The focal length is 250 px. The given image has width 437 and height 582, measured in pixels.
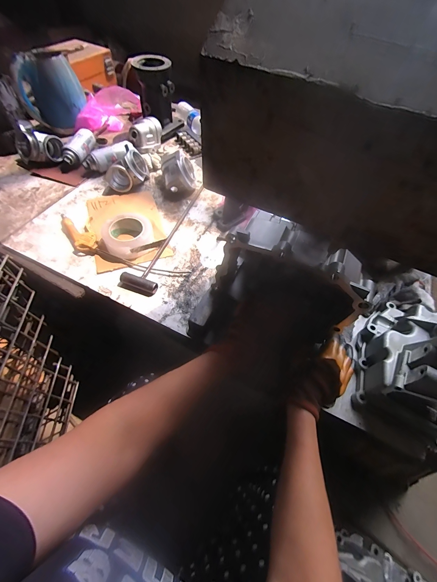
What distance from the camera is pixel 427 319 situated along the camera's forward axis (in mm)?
486

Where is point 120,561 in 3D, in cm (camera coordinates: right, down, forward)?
(-8.5, 23.4, 22.0)

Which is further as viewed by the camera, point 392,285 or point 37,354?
point 37,354

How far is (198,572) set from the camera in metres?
0.43

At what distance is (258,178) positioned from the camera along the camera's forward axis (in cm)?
22.5

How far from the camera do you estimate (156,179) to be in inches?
32.09

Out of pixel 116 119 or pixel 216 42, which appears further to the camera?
pixel 116 119

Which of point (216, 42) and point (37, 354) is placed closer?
point (216, 42)

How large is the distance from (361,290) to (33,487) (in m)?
0.41

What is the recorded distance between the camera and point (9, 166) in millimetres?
819

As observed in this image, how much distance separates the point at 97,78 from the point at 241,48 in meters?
1.25

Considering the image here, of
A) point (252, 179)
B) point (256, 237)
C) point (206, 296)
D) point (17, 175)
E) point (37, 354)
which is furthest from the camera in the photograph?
point (17, 175)

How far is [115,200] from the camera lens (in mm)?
750

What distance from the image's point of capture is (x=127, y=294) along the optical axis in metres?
0.58

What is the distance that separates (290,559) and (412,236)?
1.168ft

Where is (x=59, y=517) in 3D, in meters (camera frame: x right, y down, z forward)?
(-0.130, 0.185, 0.208)

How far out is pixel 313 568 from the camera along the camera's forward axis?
268mm

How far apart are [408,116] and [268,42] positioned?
9.9 centimetres

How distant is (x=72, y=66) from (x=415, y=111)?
1.25m

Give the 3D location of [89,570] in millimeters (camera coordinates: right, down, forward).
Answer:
(-100, 217, 198)

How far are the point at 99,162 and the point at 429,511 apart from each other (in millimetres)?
1551

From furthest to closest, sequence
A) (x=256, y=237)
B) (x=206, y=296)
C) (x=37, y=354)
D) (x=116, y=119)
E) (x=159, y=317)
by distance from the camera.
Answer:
(x=116, y=119)
(x=37, y=354)
(x=159, y=317)
(x=206, y=296)
(x=256, y=237)

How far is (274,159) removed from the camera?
0.20 metres
